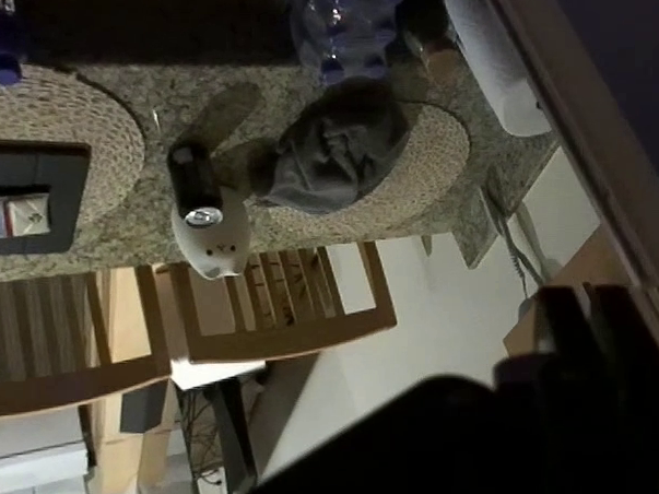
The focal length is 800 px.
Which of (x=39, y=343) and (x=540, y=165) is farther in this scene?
(x=39, y=343)

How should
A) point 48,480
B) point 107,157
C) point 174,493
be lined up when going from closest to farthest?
point 107,157 < point 174,493 < point 48,480

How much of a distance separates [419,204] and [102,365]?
27.19 inches

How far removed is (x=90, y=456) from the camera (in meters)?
3.76

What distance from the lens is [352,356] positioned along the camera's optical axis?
2.27 m

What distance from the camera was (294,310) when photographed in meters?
1.76

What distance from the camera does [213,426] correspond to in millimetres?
3081

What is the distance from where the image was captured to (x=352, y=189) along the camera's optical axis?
1.32 metres

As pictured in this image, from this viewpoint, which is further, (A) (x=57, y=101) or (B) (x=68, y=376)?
(B) (x=68, y=376)

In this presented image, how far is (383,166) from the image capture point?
1.30m

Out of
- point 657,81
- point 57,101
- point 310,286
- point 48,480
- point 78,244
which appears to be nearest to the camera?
point 657,81

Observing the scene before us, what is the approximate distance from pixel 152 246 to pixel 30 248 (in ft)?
0.63

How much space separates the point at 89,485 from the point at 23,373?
2.56 metres

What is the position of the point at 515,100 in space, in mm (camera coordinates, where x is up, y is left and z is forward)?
(205, -259, 1096)

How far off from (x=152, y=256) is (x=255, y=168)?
261 millimetres

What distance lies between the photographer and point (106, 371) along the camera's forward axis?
162.9 centimetres

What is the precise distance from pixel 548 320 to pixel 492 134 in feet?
4.26

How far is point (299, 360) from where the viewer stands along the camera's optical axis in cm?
271.4

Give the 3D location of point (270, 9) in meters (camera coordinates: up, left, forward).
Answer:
(0.338, 0.080, 1.174)

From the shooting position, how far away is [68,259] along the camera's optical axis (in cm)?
137.4

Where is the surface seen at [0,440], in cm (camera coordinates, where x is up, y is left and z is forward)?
(-81.1, 134.7, 355.4)

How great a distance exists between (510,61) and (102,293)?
1038mm
